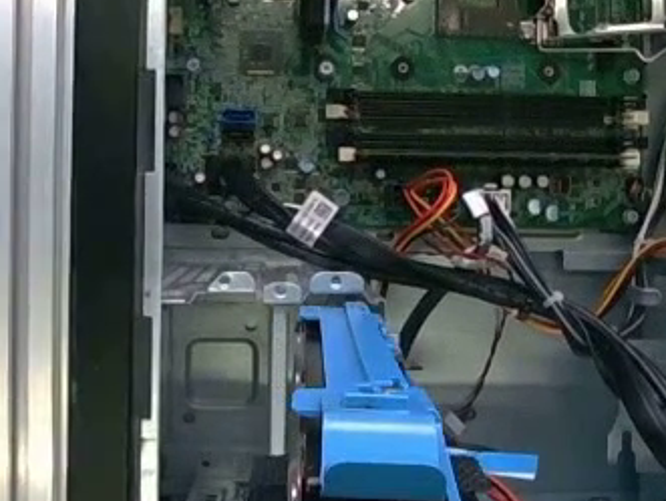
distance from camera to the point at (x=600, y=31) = 388 mm.
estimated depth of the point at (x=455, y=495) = 121 mm.
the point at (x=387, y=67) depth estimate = 398 mm.
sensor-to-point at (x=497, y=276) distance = 366 mm.
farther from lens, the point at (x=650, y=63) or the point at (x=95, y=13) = The point at (x=650, y=63).
